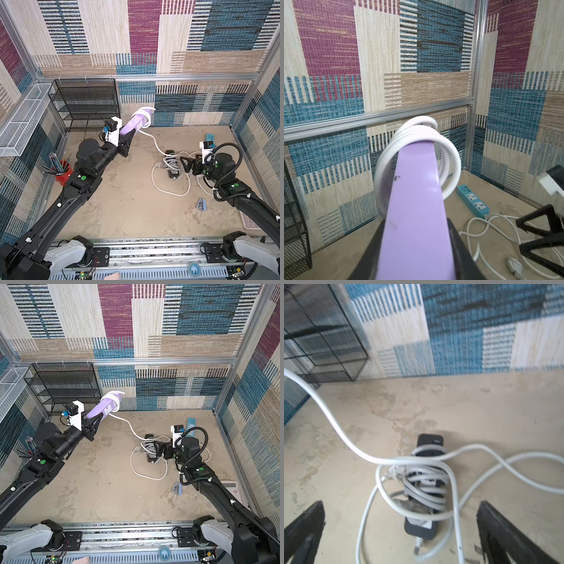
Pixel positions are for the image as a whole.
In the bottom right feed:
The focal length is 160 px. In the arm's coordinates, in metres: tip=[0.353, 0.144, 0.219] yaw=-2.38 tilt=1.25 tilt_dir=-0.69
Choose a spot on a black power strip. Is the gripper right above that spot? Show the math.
Black power strip: pixel (429, 438)
Going straight down, the gripper lands at: (448, 557)
Error right in the picture ≈ 0.003 m
Error up in the picture ≈ 0.161 m
Picture right, in the arm's axes = (cos(yaw), sin(yaw)) = (cos(-2.38), sin(-2.38)) = (-0.724, -0.690)
Picture up, in the arm's axes = (-sin(yaw), cos(yaw)) = (0.690, -0.724)
Move = error right × picture right + error up × picture up = 0.003 × (-0.724, -0.690) + 0.161 × (0.690, -0.724) = (0.109, -0.119) m
New position = tip + move = (0.353, 0.144) + (0.109, -0.119) = (0.462, 0.025) m
Distance to move = √(0.109² + (-0.119)²) = 0.161 m
Lined up (within 0.02 m)? 0.161 ≥ 0.02, so no
